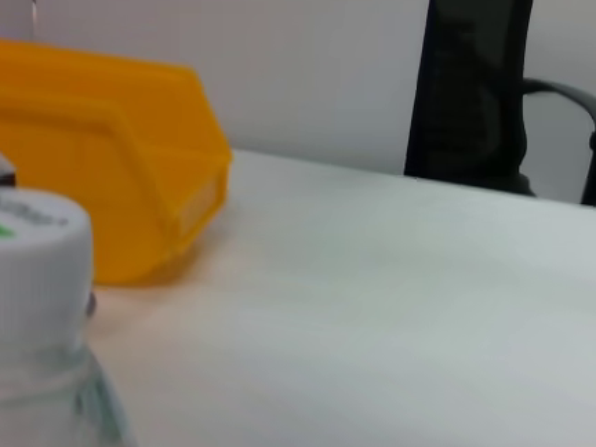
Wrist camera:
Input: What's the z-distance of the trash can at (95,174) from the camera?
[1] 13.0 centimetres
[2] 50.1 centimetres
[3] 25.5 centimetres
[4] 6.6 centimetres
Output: [2] 50.1 centimetres
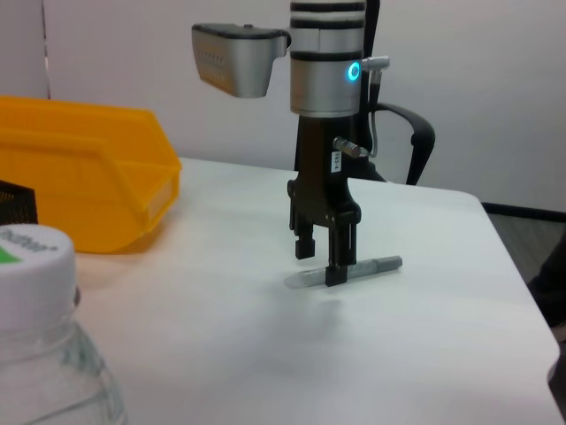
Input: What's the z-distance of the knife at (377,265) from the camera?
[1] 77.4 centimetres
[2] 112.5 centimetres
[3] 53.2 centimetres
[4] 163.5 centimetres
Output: [3] 53.2 centimetres
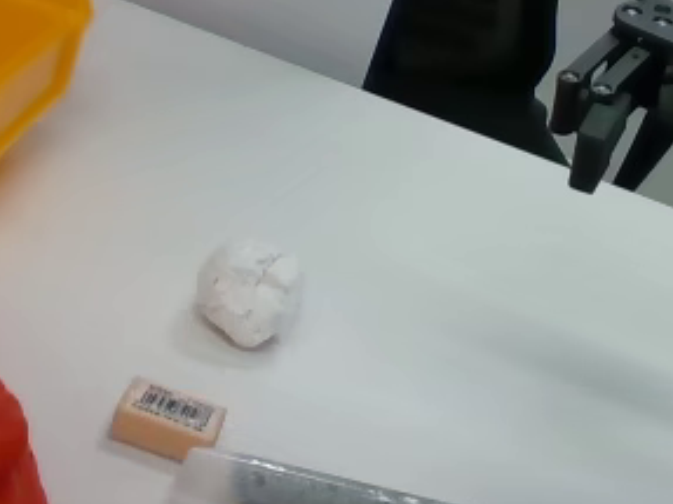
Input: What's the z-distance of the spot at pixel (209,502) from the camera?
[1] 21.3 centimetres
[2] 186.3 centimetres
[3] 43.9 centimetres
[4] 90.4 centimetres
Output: [3] 43.9 centimetres
